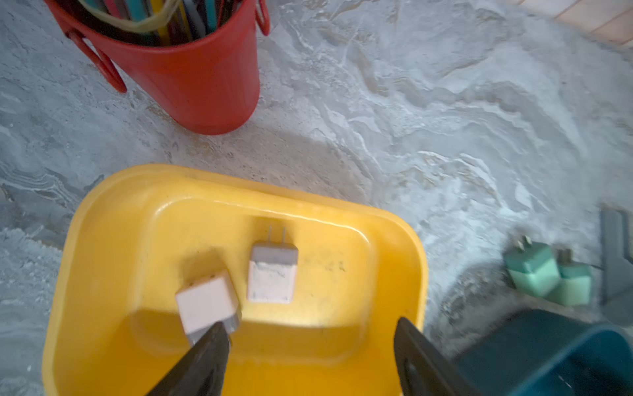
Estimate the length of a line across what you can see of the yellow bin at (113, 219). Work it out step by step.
Physical size ~ 24.4 cm
Edges: (57, 280), (427, 280)
Size in the image = 427 - 57 = 370 px
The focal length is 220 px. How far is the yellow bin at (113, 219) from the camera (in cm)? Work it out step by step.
Depth = focal length * physical size / size in the image = 220 * 24.4 / 370 = 14.5 cm
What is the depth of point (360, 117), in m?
0.231
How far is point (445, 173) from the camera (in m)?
0.250
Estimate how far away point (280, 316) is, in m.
0.213
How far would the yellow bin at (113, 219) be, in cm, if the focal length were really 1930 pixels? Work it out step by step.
Depth = focal length * physical size / size in the image = 1930 * 24.4 / 370 = 127.3 cm
